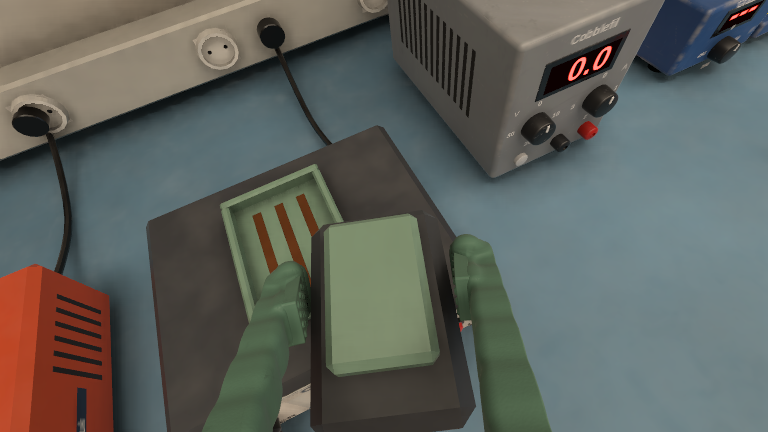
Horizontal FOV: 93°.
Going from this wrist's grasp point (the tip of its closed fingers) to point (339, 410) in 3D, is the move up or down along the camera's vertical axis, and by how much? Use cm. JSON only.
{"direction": "down", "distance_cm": 4.1}

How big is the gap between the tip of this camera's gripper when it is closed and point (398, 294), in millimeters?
38

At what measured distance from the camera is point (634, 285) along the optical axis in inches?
12.20

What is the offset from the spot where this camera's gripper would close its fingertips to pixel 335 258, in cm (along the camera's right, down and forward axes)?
(-1.7, -1.0, -2.7)

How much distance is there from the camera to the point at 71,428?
0.827ft

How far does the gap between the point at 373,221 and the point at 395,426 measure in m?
0.076

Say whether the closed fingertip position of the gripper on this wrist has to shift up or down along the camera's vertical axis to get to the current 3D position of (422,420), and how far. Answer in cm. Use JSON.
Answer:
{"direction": "down", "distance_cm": 4.3}

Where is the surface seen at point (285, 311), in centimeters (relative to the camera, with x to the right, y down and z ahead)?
(-3.7, 3.6, 13.5)

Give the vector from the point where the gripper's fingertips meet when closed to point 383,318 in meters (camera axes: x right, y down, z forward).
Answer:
(0.002, 0.010, -0.041)

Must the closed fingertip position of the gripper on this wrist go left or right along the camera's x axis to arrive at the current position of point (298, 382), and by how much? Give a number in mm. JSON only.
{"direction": "left", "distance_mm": 51}

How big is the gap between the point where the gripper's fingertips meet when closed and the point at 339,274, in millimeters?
34

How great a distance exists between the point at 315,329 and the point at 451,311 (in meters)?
0.055

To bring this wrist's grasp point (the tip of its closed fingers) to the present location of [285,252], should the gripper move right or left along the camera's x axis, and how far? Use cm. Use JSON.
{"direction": "left", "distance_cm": 6.9}

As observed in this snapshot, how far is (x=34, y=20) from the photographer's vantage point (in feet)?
1.411

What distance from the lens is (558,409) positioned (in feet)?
0.886

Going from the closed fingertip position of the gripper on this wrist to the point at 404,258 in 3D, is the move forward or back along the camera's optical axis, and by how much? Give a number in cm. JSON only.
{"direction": "back", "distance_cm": 3.0}

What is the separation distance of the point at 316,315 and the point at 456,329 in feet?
0.185

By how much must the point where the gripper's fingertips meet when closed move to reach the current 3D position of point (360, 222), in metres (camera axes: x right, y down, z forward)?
(-0.008, -0.024, -0.018)

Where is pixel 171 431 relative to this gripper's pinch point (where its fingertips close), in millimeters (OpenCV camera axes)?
(-124, 100, 43)

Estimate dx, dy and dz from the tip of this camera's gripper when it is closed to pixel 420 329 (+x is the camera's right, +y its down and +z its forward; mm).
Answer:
(15, 12, -45)
